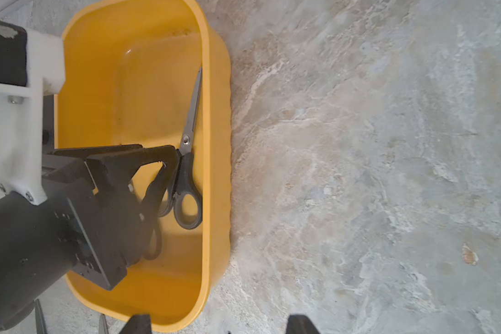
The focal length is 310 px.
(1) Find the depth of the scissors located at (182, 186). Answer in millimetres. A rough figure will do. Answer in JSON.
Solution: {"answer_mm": 285}
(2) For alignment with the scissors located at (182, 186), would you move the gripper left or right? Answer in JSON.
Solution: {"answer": "left"}
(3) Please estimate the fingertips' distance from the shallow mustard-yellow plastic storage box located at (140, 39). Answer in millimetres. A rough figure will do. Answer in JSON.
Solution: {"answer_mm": 283}
